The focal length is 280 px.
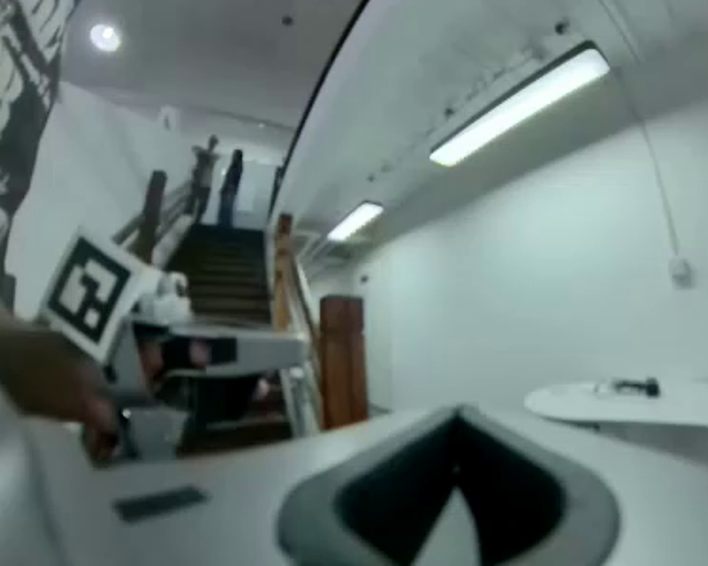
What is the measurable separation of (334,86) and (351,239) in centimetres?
266.9

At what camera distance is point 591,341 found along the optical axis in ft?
3.907

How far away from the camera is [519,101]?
42.64 inches

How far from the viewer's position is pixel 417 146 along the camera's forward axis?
2185mm

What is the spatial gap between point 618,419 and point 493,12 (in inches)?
74.25

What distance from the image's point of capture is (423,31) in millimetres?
992

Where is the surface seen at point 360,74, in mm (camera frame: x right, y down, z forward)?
(-30, -1051, 1288)

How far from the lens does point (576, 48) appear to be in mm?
721

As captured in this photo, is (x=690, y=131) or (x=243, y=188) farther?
(x=243, y=188)

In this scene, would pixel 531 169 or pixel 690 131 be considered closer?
pixel 690 131

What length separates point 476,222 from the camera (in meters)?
2.161

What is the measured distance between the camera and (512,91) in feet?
3.510

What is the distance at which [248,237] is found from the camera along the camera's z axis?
4788 mm

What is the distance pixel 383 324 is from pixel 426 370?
107.0cm

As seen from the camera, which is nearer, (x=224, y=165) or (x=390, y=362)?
(x=390, y=362)

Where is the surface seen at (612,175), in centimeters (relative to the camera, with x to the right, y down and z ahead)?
(137.8, -61.8, 107.1)

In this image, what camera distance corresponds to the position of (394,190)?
306.2 centimetres

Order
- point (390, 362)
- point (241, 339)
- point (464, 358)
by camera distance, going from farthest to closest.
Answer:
point (390, 362), point (464, 358), point (241, 339)

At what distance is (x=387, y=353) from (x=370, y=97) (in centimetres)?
291.1

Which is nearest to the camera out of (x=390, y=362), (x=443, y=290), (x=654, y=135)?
(x=654, y=135)

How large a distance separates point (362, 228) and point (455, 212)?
82.89 inches

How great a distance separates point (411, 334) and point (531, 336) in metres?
1.547

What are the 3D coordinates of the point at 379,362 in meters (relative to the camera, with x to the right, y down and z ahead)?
(0.312, 1.068, 3.809)
